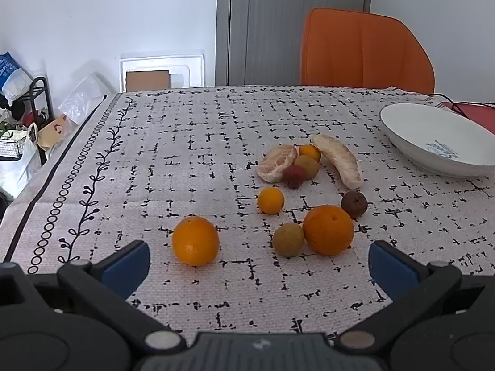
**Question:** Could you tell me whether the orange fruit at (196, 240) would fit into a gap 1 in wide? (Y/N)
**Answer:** N

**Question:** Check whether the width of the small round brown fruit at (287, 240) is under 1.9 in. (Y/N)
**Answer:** Y

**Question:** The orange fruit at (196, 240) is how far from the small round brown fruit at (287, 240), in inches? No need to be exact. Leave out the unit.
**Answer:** 3

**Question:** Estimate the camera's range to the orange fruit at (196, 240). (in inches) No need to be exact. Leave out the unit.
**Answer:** 9

